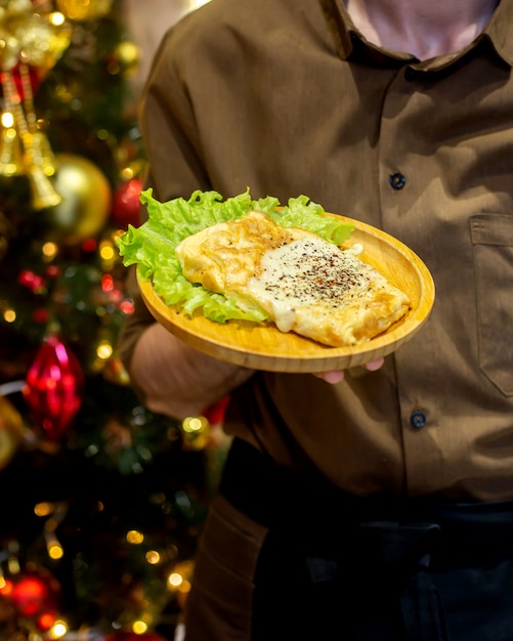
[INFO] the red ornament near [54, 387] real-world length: 4.4 inches
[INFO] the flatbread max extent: 6.6 inches
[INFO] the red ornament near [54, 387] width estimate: 2.5 inches
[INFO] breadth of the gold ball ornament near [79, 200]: 3.7 inches
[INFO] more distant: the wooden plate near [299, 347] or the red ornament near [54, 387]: the red ornament
